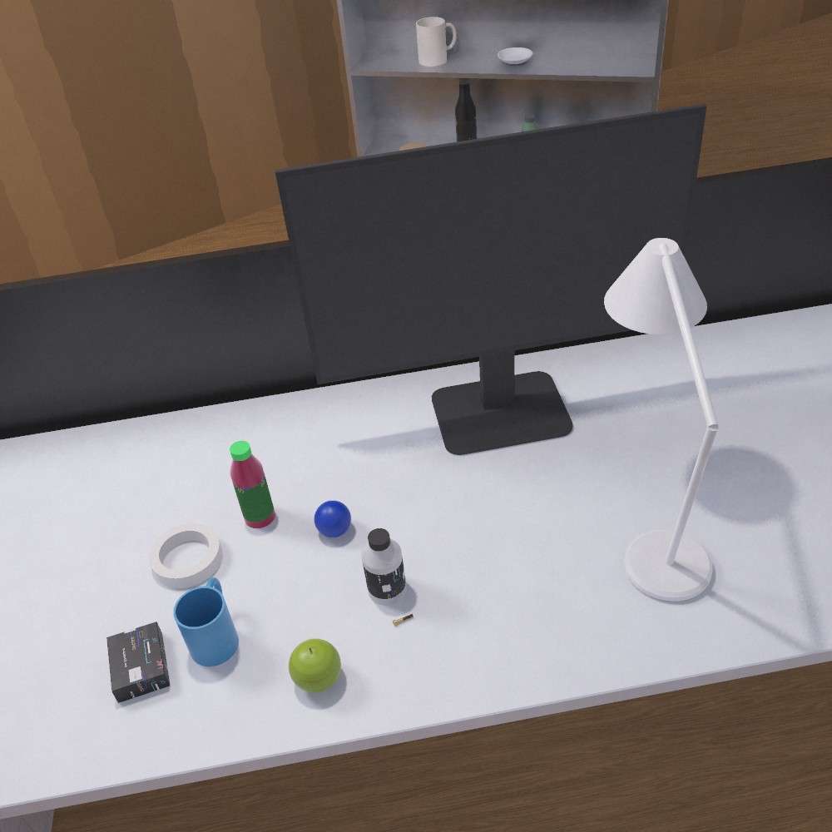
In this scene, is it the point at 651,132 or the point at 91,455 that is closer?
the point at 651,132

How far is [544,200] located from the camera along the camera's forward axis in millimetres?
1298

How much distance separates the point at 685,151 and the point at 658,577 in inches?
23.89

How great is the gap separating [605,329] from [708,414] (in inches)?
18.49

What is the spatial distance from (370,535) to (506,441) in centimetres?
36.3

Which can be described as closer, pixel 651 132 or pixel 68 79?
pixel 651 132

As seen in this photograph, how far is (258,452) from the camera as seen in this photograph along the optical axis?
154.2 cm

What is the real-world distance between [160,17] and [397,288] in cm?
218.5

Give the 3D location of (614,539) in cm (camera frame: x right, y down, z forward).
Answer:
(29.5, 18.4, 134.1)

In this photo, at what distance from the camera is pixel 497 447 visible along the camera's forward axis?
1.498 m

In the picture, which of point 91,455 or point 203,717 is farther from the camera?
point 91,455

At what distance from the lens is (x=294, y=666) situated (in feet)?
3.809

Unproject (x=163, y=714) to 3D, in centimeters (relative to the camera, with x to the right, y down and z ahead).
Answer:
(-33.2, 39.2, 118.5)

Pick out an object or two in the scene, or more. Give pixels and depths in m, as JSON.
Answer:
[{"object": "monitor", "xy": [484, 256], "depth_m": 1.343}, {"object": "ball", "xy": [332, 518], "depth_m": 1.349}]

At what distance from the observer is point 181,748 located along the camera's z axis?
1.147 metres

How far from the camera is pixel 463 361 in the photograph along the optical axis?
169.7 cm

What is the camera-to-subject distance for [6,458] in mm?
1582

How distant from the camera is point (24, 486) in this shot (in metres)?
1.525
